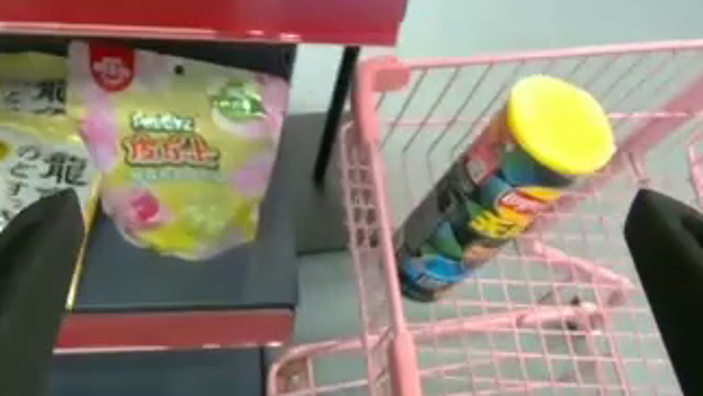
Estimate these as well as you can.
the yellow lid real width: 6.9 cm
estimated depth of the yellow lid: 42.7 cm
